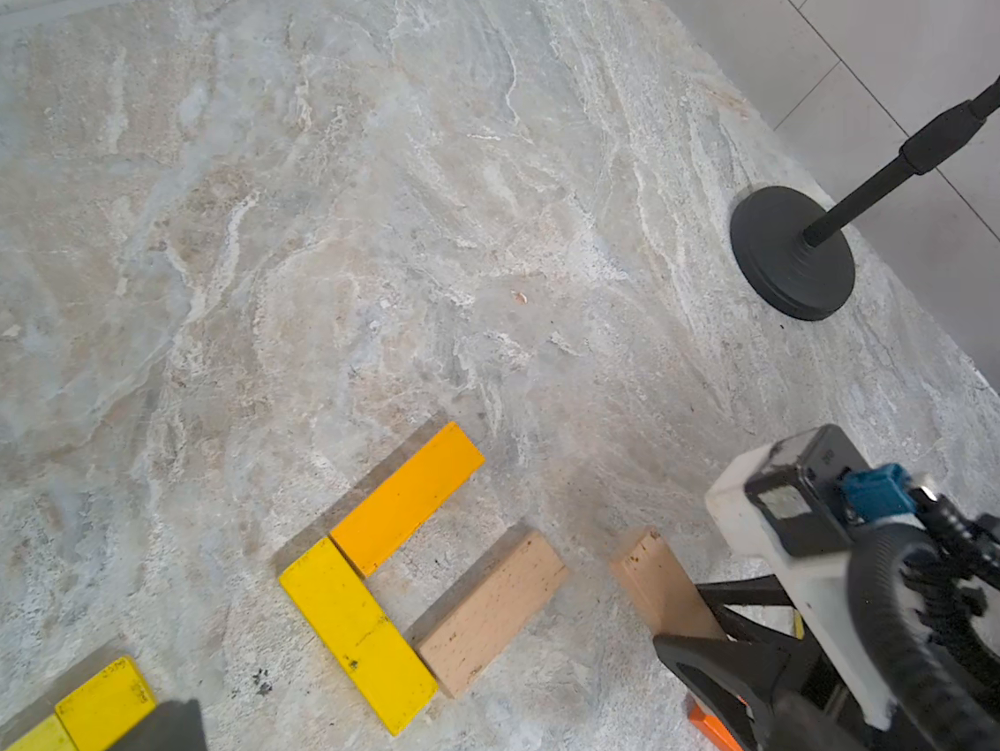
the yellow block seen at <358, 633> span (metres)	0.089
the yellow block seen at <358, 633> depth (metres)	0.285
